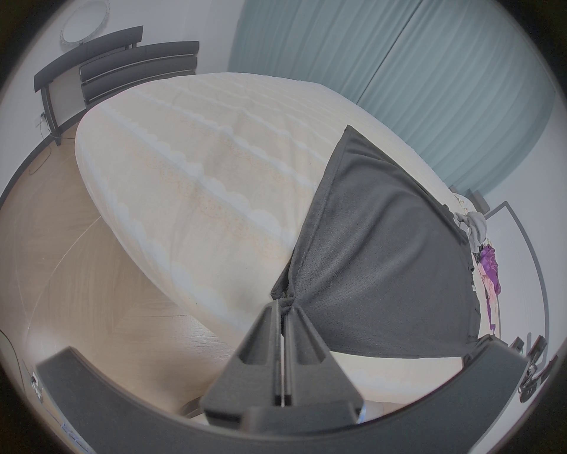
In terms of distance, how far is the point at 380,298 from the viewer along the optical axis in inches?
5.20

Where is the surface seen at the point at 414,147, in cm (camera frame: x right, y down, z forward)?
(126.3, -76.7, 108.9)

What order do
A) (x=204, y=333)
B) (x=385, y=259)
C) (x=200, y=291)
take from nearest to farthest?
(x=200, y=291) → (x=385, y=259) → (x=204, y=333)

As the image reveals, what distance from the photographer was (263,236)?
125 mm

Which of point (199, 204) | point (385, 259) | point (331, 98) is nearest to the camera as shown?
point (199, 204)

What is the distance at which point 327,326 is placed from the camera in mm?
106

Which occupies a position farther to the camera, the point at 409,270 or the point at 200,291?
the point at 409,270

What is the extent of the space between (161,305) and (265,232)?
49.9 cm

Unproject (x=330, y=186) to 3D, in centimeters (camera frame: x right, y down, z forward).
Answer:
(6.0, -5.1, 18.5)

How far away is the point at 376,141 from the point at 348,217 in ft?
1.439

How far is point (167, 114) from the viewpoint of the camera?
16.2cm

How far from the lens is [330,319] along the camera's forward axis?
10.9cm

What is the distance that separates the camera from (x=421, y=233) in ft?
0.686

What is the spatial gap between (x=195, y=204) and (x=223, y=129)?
0.126 m

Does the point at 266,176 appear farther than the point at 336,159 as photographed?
No

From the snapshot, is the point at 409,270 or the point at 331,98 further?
the point at 331,98

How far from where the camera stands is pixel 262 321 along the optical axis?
0.229ft

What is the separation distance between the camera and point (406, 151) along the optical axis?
0.628 metres

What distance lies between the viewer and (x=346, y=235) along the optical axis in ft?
0.489

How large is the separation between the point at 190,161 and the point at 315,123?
283mm

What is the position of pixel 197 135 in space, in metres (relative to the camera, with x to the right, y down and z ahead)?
(-0.106, -0.113, 0.157)

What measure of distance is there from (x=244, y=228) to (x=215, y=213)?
0.028 meters

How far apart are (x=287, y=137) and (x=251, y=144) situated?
71 millimetres
